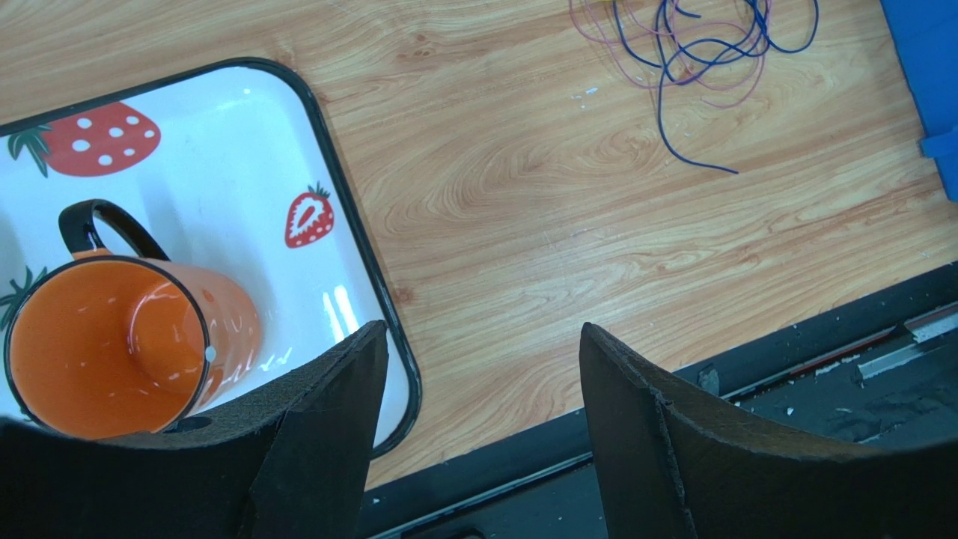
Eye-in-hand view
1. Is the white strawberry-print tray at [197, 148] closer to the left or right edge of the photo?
left
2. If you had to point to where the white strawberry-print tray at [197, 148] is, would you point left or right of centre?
left
